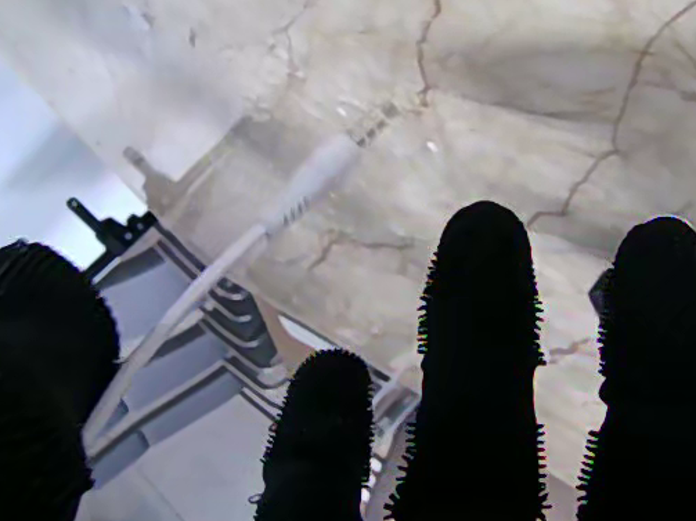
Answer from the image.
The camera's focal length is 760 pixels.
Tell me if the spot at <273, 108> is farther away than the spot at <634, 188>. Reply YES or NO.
YES.
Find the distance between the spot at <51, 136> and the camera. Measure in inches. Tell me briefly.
The spot at <51, 136> sits 61.9 inches from the camera.
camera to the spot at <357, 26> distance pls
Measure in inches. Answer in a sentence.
From the look of it, the spot at <357, 26> is 9.7 inches from the camera.
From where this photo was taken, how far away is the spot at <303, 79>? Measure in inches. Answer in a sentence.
In this image, the depth of the spot at <303, 79> is roughly 12.2 inches.
